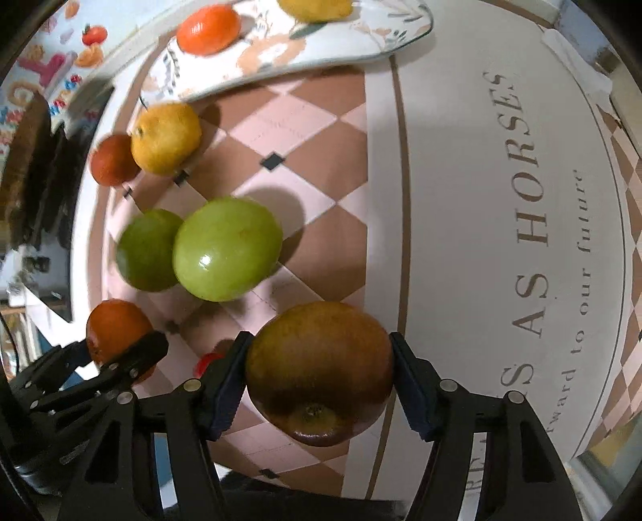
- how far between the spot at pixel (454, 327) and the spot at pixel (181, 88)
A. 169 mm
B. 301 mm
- B. 301 mm
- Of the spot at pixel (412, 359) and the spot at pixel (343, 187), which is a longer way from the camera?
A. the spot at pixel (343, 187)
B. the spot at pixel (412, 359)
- A. the spot at pixel (343, 187)
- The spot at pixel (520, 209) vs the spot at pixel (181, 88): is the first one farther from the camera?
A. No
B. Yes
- A. No
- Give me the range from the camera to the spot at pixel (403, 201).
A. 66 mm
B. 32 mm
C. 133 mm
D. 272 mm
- C. 133 mm
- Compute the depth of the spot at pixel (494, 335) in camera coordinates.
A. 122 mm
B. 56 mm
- A. 122 mm
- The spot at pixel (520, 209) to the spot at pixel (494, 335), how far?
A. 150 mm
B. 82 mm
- B. 82 mm
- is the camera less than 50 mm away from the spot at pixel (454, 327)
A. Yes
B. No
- B. No
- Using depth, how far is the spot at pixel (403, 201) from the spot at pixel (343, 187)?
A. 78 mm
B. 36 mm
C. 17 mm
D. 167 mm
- B. 36 mm
